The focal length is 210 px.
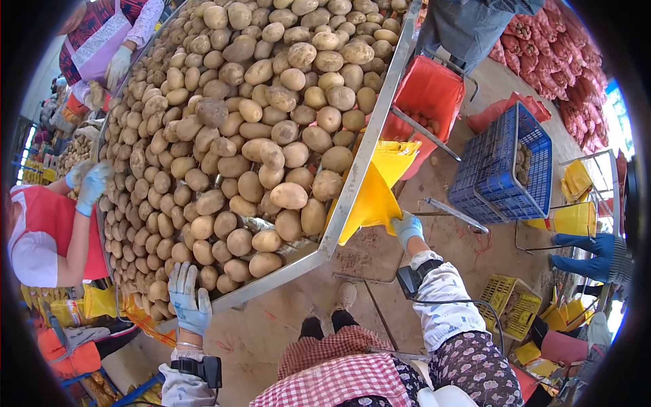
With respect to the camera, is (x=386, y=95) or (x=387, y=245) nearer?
(x=386, y=95)

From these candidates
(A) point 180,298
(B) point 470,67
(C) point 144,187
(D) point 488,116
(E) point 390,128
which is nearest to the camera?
(A) point 180,298

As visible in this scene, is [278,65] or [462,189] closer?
[278,65]

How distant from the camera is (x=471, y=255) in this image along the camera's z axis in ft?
3.51

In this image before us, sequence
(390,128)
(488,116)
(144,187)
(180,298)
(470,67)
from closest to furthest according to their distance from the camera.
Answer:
(180,298)
(144,187)
(390,128)
(470,67)
(488,116)

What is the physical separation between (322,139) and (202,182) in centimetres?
26.1

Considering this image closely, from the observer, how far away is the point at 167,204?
37.5 centimetres

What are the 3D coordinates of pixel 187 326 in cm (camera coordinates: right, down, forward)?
(-28.3, 24.6, 31.6)

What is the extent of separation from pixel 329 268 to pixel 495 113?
4.648 feet

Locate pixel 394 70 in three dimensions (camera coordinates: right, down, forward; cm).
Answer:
(14.2, -27.2, 32.7)

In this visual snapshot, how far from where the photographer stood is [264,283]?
33.5 centimetres

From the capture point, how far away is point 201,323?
1.052ft

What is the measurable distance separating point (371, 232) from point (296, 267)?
85.2 cm

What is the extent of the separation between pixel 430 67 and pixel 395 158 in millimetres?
380

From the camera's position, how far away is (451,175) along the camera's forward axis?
3.741 ft

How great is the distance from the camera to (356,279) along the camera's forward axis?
1094mm

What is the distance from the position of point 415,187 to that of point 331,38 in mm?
1007

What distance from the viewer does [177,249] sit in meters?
0.37

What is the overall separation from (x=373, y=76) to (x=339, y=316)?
3.306ft

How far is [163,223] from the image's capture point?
374 millimetres

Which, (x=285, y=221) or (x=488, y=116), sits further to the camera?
(x=488, y=116)

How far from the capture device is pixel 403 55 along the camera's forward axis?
1.070ft

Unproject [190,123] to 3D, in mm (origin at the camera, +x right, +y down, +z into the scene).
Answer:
(-267, -173, 332)
